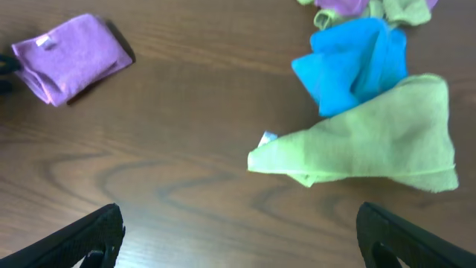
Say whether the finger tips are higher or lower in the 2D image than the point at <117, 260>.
higher
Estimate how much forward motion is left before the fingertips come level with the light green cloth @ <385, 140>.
around 21.1 centimetres
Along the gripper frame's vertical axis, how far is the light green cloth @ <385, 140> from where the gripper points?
6.8 centimetres down
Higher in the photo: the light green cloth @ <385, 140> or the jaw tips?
the light green cloth @ <385, 140>
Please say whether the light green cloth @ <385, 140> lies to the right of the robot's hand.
yep
